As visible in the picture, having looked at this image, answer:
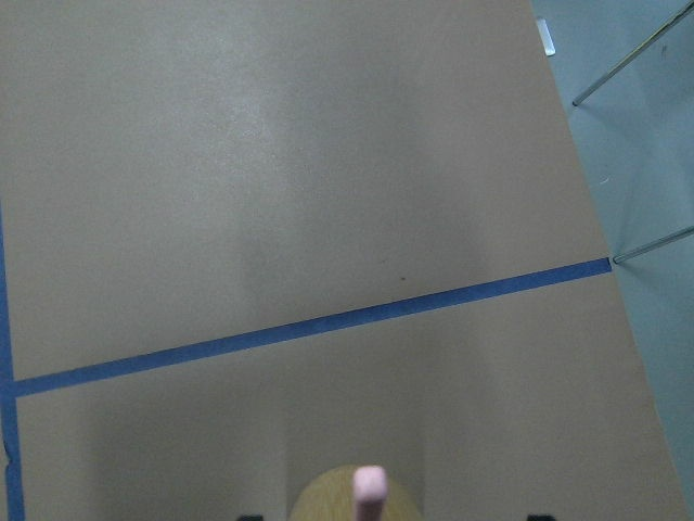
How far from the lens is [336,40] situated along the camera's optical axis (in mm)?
365

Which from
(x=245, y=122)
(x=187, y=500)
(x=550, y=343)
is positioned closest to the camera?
(x=187, y=500)

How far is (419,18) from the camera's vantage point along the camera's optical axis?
14.55 inches

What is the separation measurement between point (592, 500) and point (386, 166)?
252 millimetres

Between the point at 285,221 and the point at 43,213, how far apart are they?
6.43 inches

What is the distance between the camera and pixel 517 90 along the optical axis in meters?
0.360

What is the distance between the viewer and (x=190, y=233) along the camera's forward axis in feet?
1.106

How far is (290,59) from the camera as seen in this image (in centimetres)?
36.2

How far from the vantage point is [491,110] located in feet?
1.173

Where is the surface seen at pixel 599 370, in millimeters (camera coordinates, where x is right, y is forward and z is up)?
(163, 326, -73)

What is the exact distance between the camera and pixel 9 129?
348mm

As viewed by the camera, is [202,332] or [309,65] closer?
[202,332]

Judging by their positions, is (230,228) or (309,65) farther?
(309,65)

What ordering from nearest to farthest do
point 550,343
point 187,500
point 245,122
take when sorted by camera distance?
point 187,500
point 550,343
point 245,122

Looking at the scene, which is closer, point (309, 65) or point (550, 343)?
point (550, 343)

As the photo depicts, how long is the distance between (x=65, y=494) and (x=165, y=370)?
0.094m

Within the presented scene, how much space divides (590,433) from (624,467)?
0.094 ft

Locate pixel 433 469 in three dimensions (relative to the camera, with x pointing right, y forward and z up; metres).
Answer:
(0.053, 0.313, -0.132)

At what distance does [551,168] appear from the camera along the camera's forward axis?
35.0 centimetres

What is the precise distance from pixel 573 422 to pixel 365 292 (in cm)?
15.6

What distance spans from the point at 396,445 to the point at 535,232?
16.8 centimetres

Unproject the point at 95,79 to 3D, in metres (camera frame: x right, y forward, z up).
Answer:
(-0.179, 0.356, 0.127)

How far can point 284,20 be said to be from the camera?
1.206 ft
